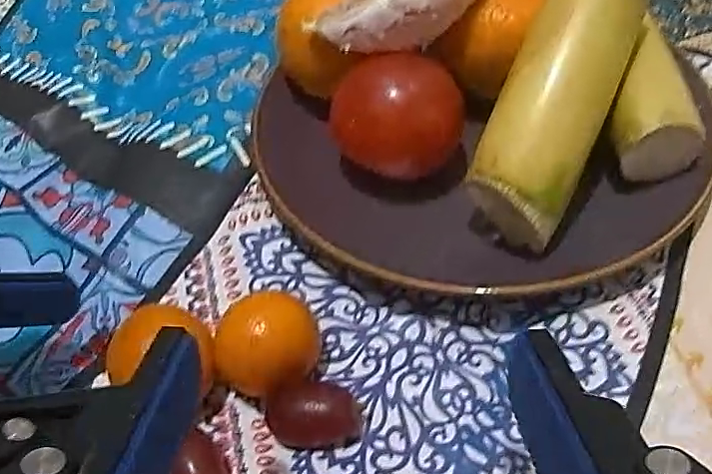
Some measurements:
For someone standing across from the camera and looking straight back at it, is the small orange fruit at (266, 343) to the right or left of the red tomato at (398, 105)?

right

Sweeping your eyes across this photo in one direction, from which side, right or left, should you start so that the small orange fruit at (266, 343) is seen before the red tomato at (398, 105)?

left

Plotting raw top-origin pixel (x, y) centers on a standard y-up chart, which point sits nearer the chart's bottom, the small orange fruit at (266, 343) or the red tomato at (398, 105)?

the red tomato

